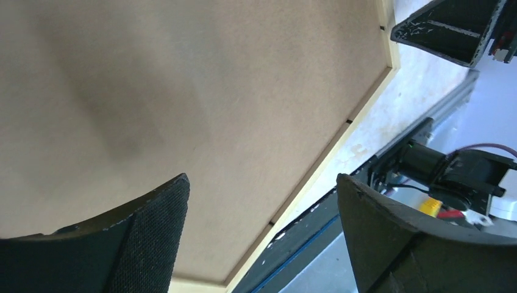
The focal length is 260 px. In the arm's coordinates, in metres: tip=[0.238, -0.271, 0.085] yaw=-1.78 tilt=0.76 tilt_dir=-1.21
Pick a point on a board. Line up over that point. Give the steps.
Board: pixel (158, 88)
Where the gripper would land: (207, 140)
Offset right in the picture ≈ -0.029 m
Offset up in the picture ≈ 0.044 m
Picture right, in the arm's axes = (cos(yaw), sin(yaw)) = (cos(-1.78), sin(-1.78)) = (-0.208, -0.978)
Picture up, in the arm's axes = (-sin(yaw), cos(yaw)) = (0.978, -0.208)
Move = offset right × picture right + offset up × picture up = -0.029 × (-0.208, -0.978) + 0.044 × (0.978, -0.208) = (0.049, 0.019) m
Target = tip + move = (0.238, -0.271) + (0.049, 0.019) = (0.287, -0.252) m
Length of the move = √(0.049² + 0.019²) = 0.053 m
Lined up before the move (within 0.02 m)? 0.053 ≥ 0.02, so no
